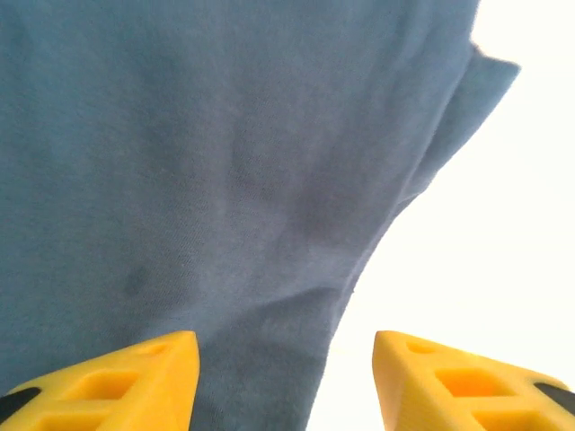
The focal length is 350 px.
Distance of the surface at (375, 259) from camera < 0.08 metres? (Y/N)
N
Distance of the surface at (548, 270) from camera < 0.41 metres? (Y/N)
Y
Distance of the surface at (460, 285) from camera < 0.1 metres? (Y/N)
N
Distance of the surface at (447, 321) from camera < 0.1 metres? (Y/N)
N
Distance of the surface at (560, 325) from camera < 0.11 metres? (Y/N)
N
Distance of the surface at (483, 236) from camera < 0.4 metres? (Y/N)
Y
